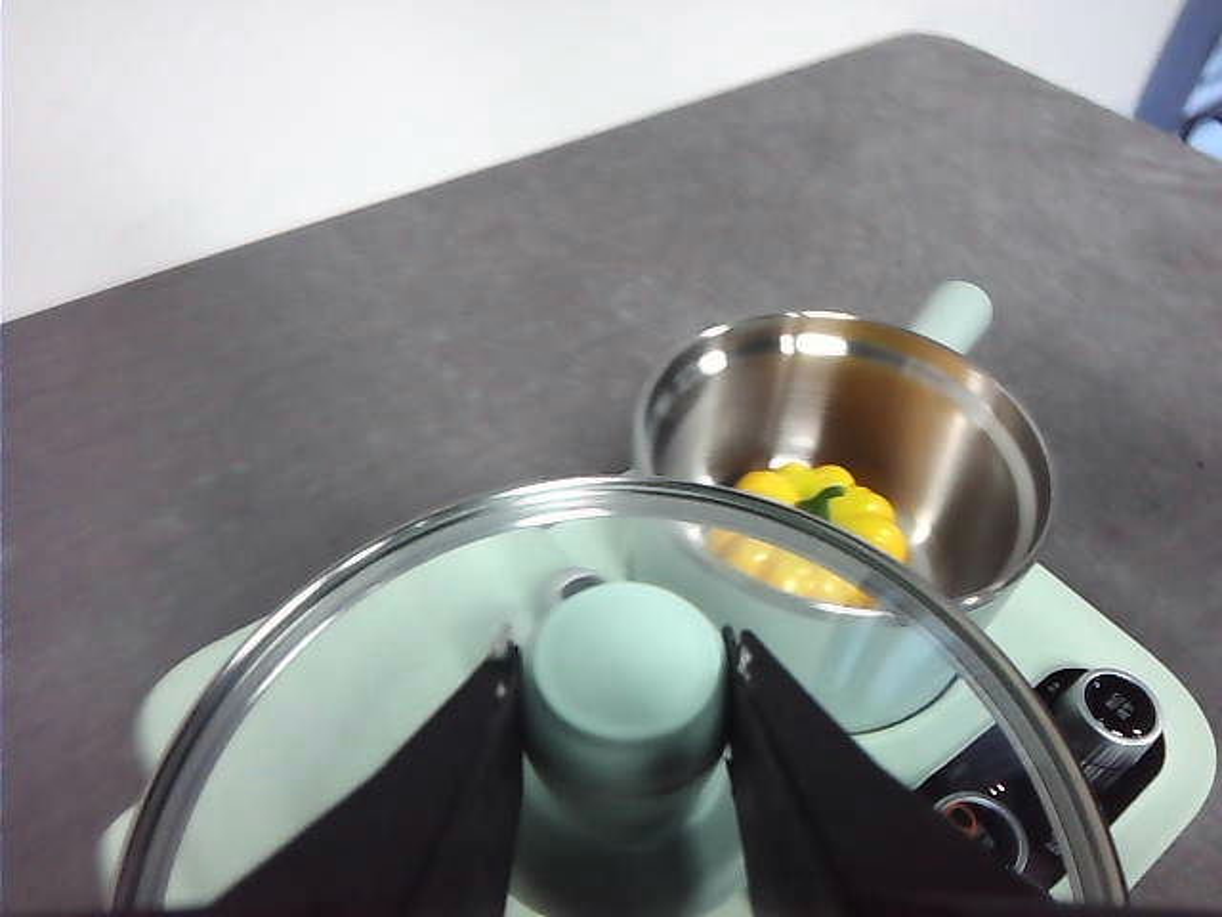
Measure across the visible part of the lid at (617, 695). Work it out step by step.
Real size ≈ 15.8 cm
Edges: (201, 695), (1033, 695)
Size in pixels = 1033 − 201 = 832 px
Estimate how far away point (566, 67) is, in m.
0.724
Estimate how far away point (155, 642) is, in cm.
41.9
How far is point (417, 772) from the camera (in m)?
0.086
